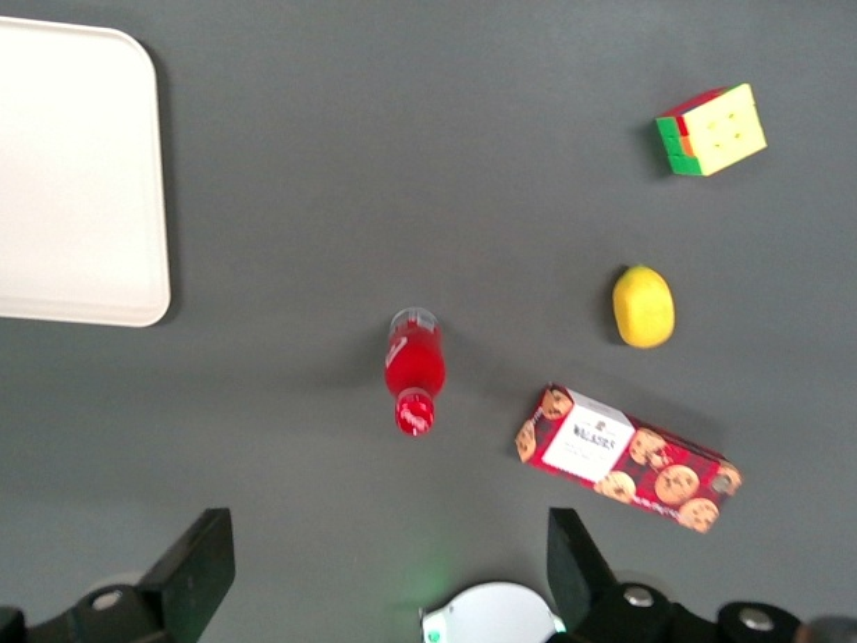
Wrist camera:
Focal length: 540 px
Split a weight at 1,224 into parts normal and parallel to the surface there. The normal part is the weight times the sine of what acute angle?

90°.

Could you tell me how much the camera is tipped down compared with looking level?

71°.

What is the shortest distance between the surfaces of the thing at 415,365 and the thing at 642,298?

176 mm.

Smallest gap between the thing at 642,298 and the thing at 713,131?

88 mm.

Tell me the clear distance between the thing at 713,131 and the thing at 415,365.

261 mm.

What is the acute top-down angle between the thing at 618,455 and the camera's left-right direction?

25°.

